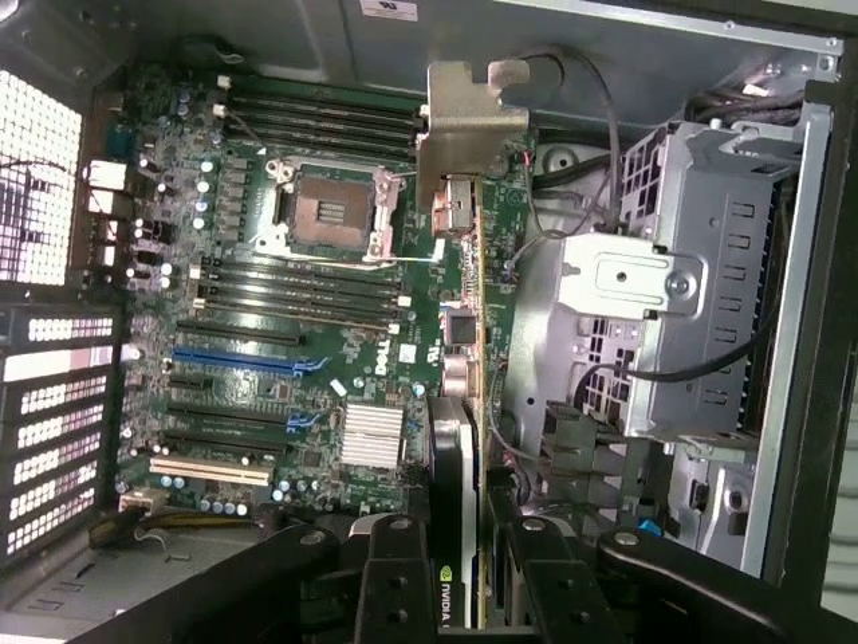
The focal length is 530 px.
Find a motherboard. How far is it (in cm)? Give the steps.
Pixel: (302, 305)
Endpoints: (127, 283), (511, 323)
Span in the image = √((511 - 127)² + (323 - 283)²) = 386 px
Real span ≈ 28.3 cm
Depth = focal length × real span / span in the image = 530 × 28.3 / 386 = 38.9 cm
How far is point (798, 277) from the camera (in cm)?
25.2
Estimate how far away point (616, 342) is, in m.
0.35
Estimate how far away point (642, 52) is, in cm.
28.9
